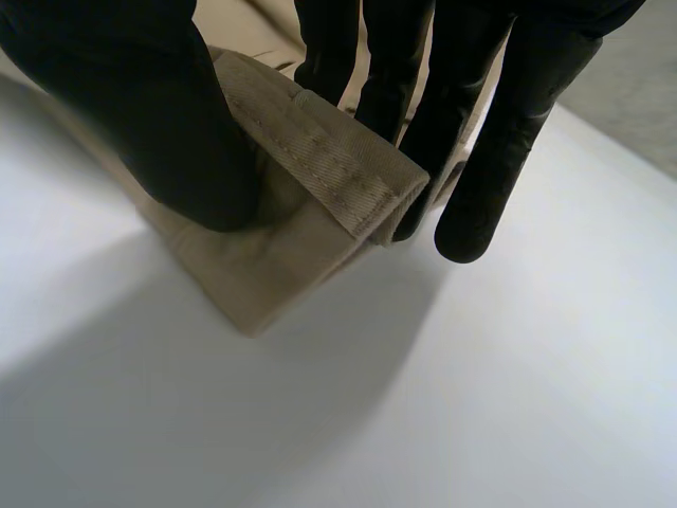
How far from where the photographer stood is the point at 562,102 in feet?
1.893

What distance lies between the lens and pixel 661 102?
527 millimetres

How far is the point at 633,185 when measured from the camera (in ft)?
1.638

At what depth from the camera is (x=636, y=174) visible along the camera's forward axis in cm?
52.0

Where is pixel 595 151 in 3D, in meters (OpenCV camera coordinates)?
(0.326, -0.124, 0.518)

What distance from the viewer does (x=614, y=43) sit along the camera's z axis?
0.525 metres

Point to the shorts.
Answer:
(328, 179)

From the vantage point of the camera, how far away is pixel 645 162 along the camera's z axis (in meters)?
0.553

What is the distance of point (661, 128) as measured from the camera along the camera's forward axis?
1.766ft

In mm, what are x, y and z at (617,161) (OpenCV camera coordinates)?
(359, -113, 525)

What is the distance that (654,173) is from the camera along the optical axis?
54.0cm
